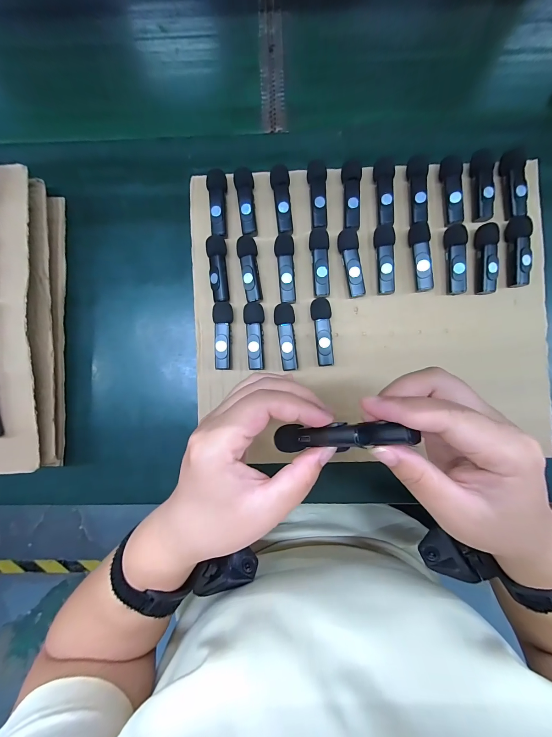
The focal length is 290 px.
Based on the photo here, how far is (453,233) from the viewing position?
27.6 cm

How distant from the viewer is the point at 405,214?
0.943 ft

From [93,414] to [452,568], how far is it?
37.3cm

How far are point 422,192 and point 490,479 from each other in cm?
25.8

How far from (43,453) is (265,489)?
259 millimetres

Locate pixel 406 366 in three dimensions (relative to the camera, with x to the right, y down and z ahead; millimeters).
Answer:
(128, -2, 281)

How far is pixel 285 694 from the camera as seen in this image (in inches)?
6.38

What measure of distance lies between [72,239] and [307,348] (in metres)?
0.287

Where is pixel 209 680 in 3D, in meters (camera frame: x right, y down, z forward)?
(-0.038, 0.180, 0.165)

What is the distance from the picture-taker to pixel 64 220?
318 millimetres

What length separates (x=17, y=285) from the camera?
273 millimetres

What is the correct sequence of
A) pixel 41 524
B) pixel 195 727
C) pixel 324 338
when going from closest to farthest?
pixel 195 727, pixel 324 338, pixel 41 524

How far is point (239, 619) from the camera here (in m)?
0.198

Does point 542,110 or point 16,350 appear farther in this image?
point 542,110

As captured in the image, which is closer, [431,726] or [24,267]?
[431,726]

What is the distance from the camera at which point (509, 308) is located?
282 mm

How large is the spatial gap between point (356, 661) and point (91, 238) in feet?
1.423

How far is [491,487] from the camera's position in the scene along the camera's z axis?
0.147m

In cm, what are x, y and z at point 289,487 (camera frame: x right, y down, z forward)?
(0.8, 6.8, 16.3)

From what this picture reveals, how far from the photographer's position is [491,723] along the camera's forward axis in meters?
0.153

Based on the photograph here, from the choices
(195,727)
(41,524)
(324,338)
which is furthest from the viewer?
(41,524)

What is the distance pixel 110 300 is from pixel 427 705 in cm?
40.7

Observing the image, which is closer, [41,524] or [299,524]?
[299,524]
